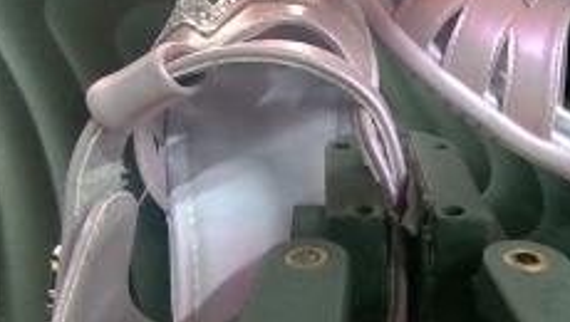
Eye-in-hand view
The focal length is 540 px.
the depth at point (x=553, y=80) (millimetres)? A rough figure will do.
About 149mm from the camera.

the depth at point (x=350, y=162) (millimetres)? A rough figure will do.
About 113mm from the camera.

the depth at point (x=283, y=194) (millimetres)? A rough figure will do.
About 131mm from the camera.

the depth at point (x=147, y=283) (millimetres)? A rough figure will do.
About 133mm from the camera.

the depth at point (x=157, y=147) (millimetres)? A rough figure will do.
About 136mm from the camera.

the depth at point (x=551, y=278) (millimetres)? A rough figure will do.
About 70mm from the camera.

